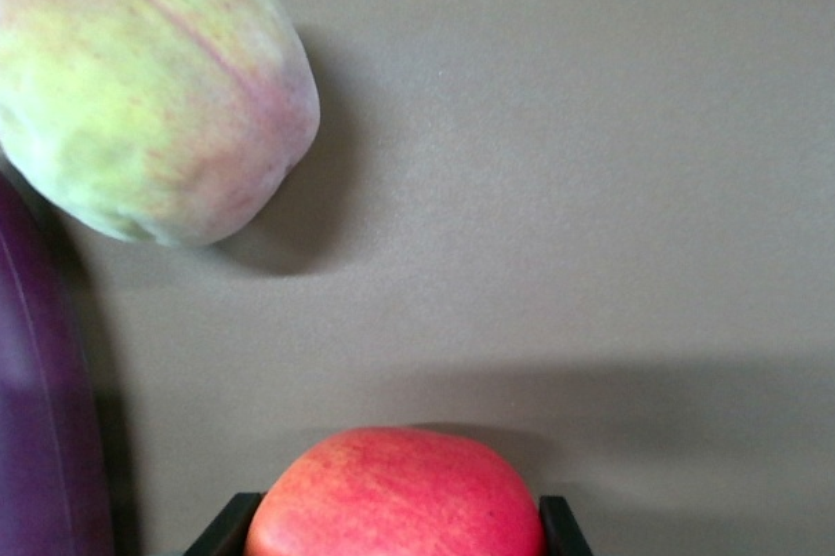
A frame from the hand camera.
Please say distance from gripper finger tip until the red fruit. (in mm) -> 50 mm
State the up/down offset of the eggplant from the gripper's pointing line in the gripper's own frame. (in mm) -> 7 mm down
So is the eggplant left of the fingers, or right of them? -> left
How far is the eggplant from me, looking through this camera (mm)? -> 164 mm
